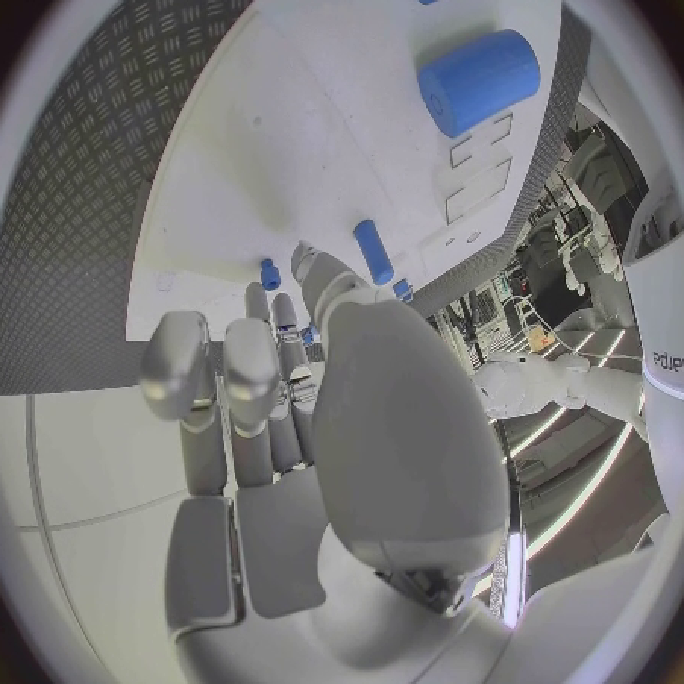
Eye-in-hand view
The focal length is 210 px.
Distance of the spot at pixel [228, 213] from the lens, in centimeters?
9.8 cm.
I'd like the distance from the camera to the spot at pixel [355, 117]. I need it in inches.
Its depth is about 3.2 in.
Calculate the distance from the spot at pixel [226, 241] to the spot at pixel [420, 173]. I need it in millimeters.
My estimate is 142 mm.
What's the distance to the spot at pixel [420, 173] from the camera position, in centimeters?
It's about 12.6 cm away.
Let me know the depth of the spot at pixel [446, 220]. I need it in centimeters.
Close to 15.9 cm.
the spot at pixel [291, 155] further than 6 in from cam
no
